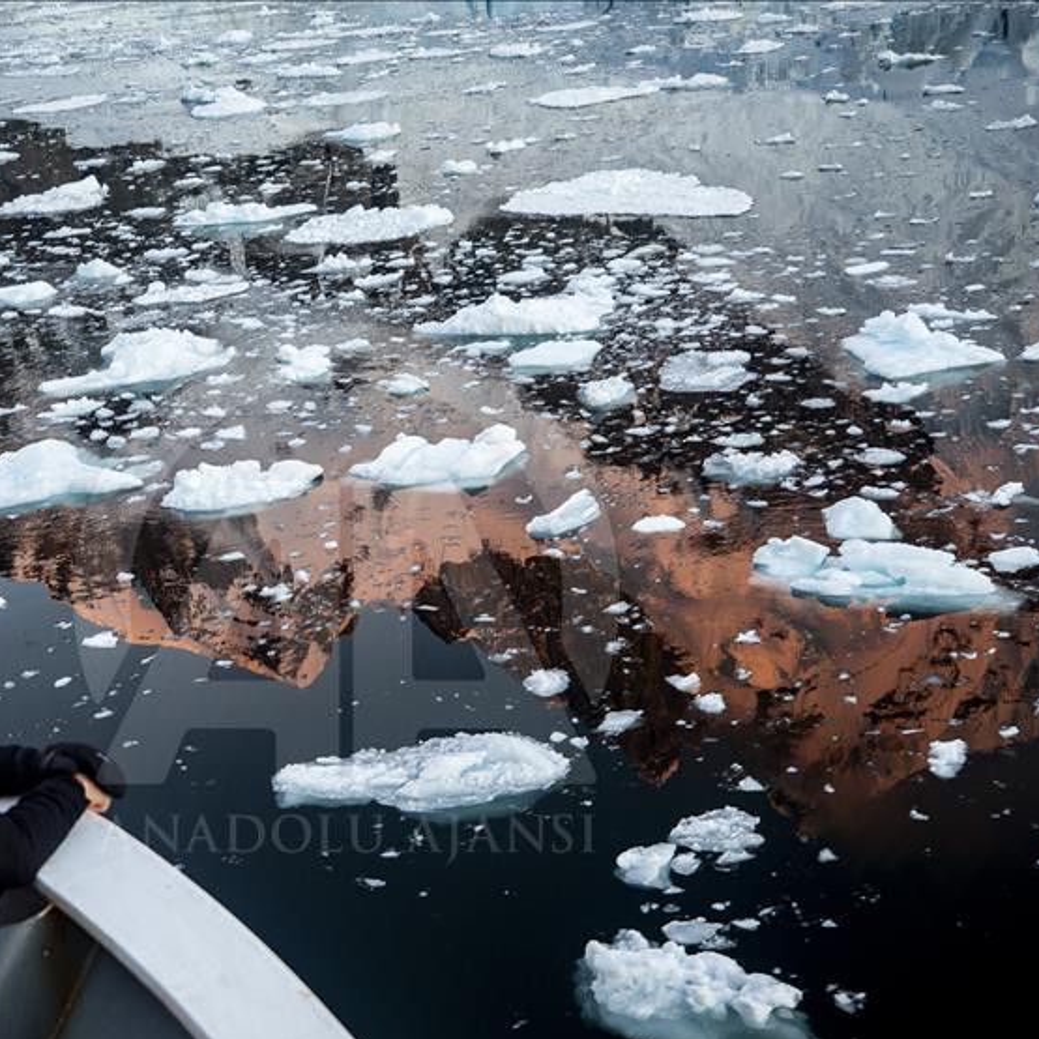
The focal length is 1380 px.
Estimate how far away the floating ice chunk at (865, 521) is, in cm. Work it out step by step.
Edges: (823, 521), (893, 522)
Physical size ≈ 27.2 cm
Apparent size = √((893 - 823)² + (522 - 521)²) = 70 px
Depth = focal length × physical size / apparent size = 1380 × 27.2 / 70 = 536.2 cm
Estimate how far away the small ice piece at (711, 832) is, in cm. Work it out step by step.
Edges: (670, 842), (760, 820)
Physical size ≈ 25.5 cm
Apparent size = √((760 - 670)² + (842 - 820)²) = 93 px
Depth = focal length × physical size / apparent size = 1380 × 25.5 / 93 = 378.4 cm
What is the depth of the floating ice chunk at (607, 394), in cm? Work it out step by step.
Edges: (579, 400), (635, 388)
Physical size ≈ 29.0 cm
Apparent size = √((635 - 579)² + (400 - 388)²) = 57 px
Depth = focal length × physical size / apparent size = 1380 × 29.0 / 57 = 702.1 cm
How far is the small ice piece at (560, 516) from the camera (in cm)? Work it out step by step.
Edges: (530, 537), (596, 497)
Physical size ≈ 31.2 cm
Apparent size = √((596 - 530)² + (537 - 497)²) = 77 px
Depth = focal length × physical size / apparent size = 1380 × 31.2 / 77 = 559.2 cm
